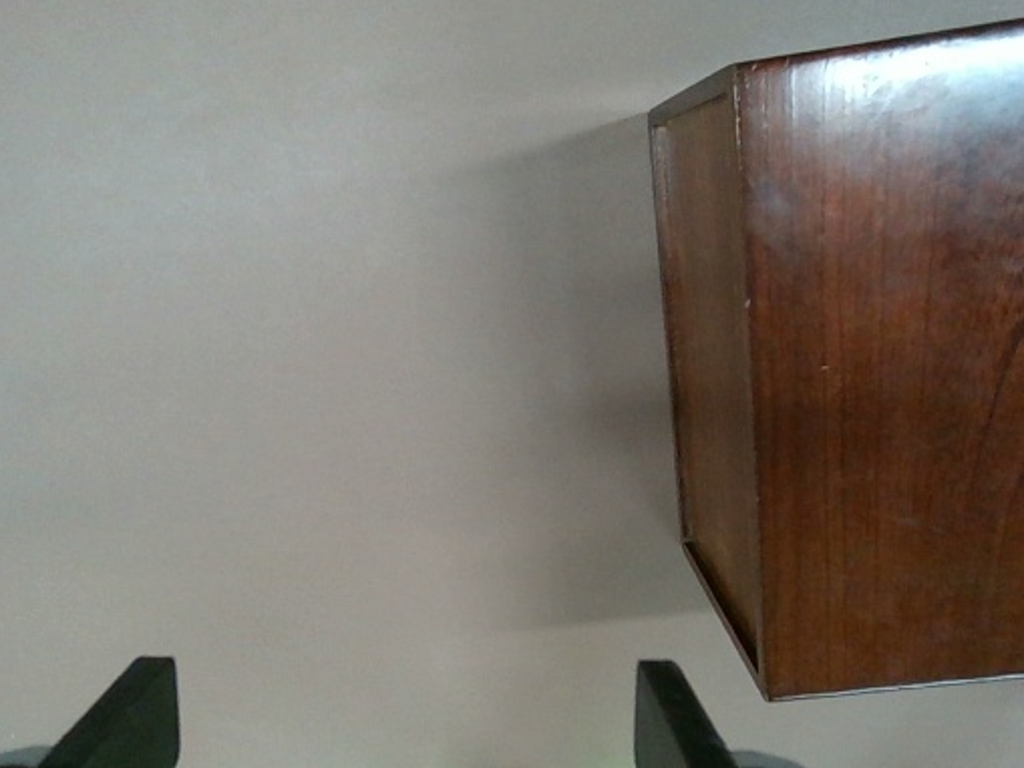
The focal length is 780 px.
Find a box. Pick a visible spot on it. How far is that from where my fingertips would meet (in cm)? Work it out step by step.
Where the fingertips would meet: pixel (406, 701), depth: about 16.4 cm
Box: pixel (876, 208), depth: about 37.4 cm
Ahead = object depth - fingertip depth = 37.4 - 16.4 = 21.0 cm
Right of the fingertips: about 21.3 cm
Down from the fingertips: about -15.8 cm
Straight-line distance = sqrt(ahead^2 + right^2 + down^2) = sqrt(21.0^2 + 21.3^2 + (-15.8)^2) = 33.8 cm
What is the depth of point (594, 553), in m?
0.65
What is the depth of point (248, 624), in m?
0.69
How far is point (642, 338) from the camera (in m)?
0.61
